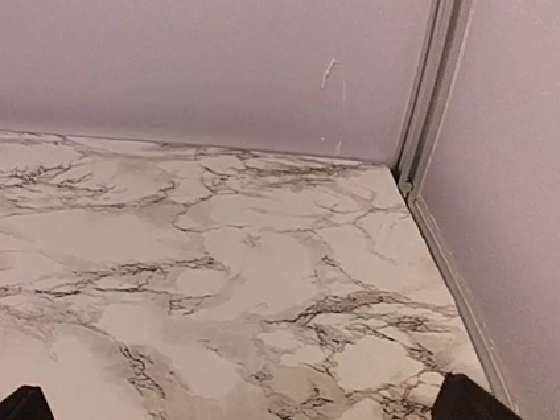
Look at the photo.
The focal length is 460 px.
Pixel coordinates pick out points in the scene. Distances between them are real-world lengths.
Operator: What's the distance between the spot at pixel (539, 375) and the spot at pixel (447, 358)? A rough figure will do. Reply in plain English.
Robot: It's about 7 cm.
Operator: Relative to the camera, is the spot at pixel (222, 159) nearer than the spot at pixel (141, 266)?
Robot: No
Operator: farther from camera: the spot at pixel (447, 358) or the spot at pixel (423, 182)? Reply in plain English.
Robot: The spot at pixel (423, 182) is farther.
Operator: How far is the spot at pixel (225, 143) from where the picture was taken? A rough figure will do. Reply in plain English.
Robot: About 49 cm from the camera.
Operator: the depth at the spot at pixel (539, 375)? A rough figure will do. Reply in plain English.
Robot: 26 cm or so.
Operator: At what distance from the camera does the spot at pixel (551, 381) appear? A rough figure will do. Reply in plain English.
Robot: Roughly 25 cm.
